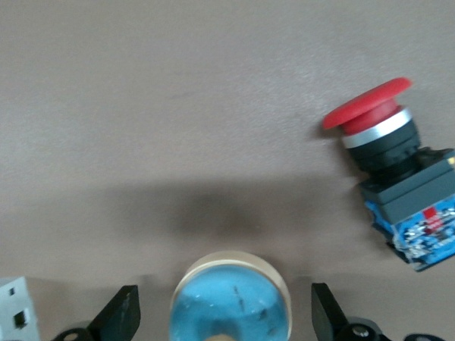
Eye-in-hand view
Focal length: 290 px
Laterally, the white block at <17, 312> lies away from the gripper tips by 12 cm to the left.
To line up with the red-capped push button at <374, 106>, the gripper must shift right.
